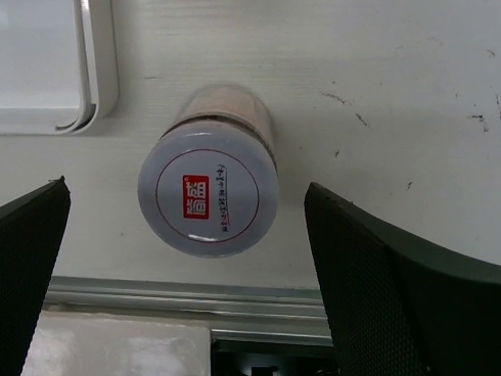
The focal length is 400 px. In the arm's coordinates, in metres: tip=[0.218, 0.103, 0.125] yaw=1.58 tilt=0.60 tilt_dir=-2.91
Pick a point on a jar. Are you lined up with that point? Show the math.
Jar: pixel (208, 177)
Where the gripper would land if lowered vertically: (194, 173)
Error right in the image ≈ 0.006 m
Error up in the image ≈ -0.002 m
Image right, in the arm's axes = (cos(yaw), sin(yaw)) = (cos(1.58), sin(1.58)) = (-0.009, 1.000)
Image up, in the arm's axes = (-sin(yaw), cos(yaw)) = (-1.000, -0.009)
Move = error right · image right + error up · image up = 0.006 · (-0.009, 1.000) + (-0.002) · (-1.000, -0.009) = (0.002, 0.006) m
Target = tip + move = (0.218, 0.103) + (0.002, 0.006) = (0.220, 0.109) m
Distance to move = √(0.002² + 0.006²) = 0.006 m
Lined up (within 0.02 m)? 0.006 < 0.02, so yes
